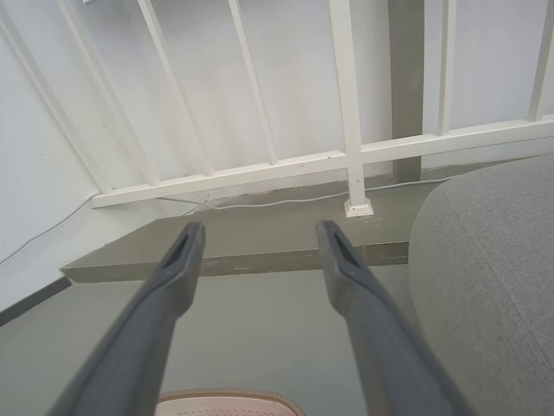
the spot at pixel (x=92, y=277) distance from lens: 902 mm
camera depth of the spot at pixel (x=405, y=277): 669 mm
dist the spot at pixel (x=544, y=56) to the spot at pixel (x=222, y=275): 869 mm
farther one between the spot at pixel (x=222, y=275) and the spot at pixel (x=130, y=313): The spot at pixel (x=222, y=275)
camera-to-spot at pixel (x=246, y=52) distance: 605 mm
distance from camera to the spot at pixel (x=295, y=167): 734 mm
